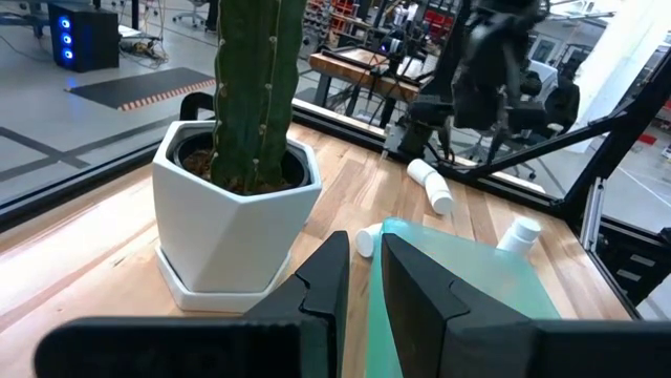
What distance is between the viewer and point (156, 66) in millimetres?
3817

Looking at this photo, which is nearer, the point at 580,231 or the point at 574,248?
the point at 574,248

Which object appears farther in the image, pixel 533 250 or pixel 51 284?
pixel 533 250

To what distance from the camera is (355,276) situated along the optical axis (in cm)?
40.3

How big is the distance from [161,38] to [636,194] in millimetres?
5828

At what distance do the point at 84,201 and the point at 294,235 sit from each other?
0.27 m

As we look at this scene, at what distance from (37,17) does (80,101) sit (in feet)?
5.18

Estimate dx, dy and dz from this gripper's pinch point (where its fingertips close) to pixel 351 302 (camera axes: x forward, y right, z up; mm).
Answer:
(257, 5, -101)

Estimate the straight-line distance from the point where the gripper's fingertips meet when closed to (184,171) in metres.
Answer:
0.18

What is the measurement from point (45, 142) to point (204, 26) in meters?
3.95

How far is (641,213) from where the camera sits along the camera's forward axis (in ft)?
10.21

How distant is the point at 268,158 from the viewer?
0.28 metres

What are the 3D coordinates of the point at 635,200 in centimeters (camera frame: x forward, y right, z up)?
(337.4, 299.4, -8.0)

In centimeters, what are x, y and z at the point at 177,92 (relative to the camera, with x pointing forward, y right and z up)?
(329.5, -156.4, 96.6)

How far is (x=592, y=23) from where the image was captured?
387.3 cm

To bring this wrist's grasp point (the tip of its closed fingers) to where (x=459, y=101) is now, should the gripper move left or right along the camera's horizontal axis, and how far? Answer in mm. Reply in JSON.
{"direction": "right", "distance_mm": 148}

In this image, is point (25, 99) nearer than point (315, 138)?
No

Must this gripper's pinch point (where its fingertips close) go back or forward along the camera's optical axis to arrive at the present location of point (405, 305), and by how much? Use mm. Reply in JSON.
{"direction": "back", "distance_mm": 29}

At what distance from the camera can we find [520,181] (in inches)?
33.22

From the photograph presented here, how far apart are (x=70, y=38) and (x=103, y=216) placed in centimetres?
354.5

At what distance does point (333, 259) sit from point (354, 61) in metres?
1.97

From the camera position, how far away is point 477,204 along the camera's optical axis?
0.69 m

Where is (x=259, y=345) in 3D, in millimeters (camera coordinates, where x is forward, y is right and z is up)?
(34, -8, -15)

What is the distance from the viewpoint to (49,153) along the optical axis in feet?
6.39

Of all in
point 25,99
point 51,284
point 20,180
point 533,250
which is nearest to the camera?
point 51,284

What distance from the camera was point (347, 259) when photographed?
90mm

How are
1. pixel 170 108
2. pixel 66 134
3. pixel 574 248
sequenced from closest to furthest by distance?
1. pixel 574 248
2. pixel 66 134
3. pixel 170 108
